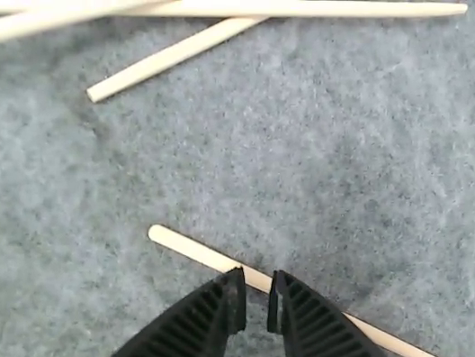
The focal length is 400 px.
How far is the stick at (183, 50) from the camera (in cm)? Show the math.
Actual size: about 6.5 cm
Endpoints: (89, 96), (250, 18)
Size in pixels = sqrt((250 - 89)^2 + (96 - 18)^2) = 179 px
Depth = focal length * actual size / size in pixels = 400 * 6.5 / 179 = 14.5 cm
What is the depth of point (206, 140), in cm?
14.6
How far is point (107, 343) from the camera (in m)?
0.129
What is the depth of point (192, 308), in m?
0.106
